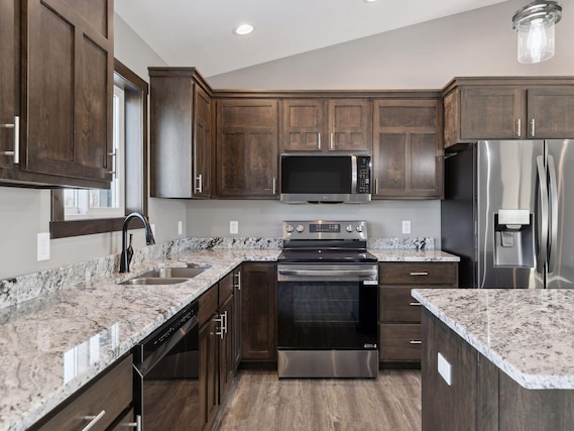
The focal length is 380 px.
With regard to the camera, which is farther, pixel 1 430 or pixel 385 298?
pixel 385 298

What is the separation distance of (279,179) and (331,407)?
5.87 ft

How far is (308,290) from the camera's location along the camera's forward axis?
9.60 feet

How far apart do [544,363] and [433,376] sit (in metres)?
0.70

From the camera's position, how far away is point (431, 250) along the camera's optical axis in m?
3.47

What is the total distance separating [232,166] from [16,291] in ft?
6.71

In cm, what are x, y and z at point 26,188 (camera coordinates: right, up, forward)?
(-107, 11, 163)

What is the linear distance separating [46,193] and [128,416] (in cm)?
111

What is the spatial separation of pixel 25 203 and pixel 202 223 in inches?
81.0

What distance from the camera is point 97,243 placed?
2.17 m

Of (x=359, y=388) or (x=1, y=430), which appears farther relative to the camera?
(x=359, y=388)

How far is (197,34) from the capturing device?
280cm

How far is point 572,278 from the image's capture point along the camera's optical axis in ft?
8.85

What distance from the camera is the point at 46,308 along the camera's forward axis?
1435 mm

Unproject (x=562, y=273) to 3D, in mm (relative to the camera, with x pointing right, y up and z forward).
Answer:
(1978, -413, 2697)

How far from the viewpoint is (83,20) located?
4.65 feet

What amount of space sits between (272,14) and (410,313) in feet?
8.05

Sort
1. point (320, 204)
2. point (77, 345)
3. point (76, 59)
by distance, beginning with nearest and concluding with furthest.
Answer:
point (77, 345), point (76, 59), point (320, 204)

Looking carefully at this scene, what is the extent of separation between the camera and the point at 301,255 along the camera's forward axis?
309cm

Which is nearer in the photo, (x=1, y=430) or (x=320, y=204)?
(x=1, y=430)

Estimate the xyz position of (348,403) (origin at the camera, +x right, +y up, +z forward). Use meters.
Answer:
(0.41, -1.25, 2.56)

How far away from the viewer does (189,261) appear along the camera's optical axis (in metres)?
2.68

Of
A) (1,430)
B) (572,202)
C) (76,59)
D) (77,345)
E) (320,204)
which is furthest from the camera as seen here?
(320,204)
